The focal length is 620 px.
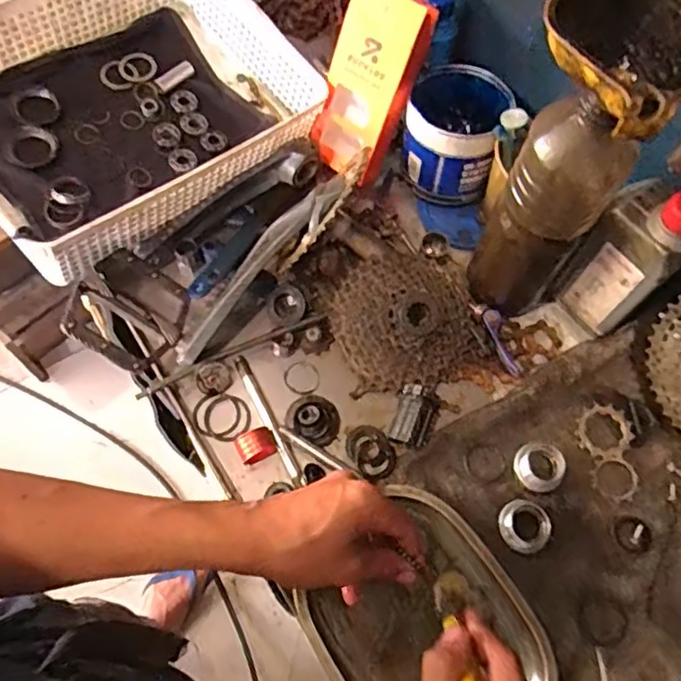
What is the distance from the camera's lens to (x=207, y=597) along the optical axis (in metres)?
1.292

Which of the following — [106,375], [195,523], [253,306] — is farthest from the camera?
[106,375]

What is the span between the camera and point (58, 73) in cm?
65.0

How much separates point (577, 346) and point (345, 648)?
0.341 meters

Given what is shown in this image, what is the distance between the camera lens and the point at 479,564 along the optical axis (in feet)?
1.707

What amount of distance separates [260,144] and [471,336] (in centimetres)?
27.3

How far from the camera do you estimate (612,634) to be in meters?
0.503

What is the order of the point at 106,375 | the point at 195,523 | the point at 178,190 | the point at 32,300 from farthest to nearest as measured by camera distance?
the point at 106,375 > the point at 32,300 > the point at 178,190 > the point at 195,523

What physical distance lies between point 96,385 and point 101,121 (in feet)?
3.159

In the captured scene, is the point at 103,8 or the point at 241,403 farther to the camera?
the point at 103,8

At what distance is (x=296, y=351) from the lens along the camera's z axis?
597mm

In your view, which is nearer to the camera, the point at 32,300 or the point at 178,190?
the point at 178,190

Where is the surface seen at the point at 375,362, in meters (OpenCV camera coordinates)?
(0.032, 0.020, 0.571)

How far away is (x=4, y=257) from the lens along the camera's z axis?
3.798 feet

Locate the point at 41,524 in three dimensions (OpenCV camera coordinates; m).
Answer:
(-0.179, 0.110, 0.372)

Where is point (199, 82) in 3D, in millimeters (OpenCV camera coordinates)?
(-154, -282, 682)

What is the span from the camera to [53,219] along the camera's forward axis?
59.8cm

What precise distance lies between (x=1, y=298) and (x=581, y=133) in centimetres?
118.1

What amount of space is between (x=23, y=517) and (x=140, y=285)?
0.288m

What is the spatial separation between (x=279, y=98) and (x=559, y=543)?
539 millimetres

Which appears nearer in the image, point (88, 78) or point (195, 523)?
point (195, 523)

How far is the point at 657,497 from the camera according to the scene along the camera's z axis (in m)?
0.555

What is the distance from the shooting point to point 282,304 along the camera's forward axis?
0.603 metres
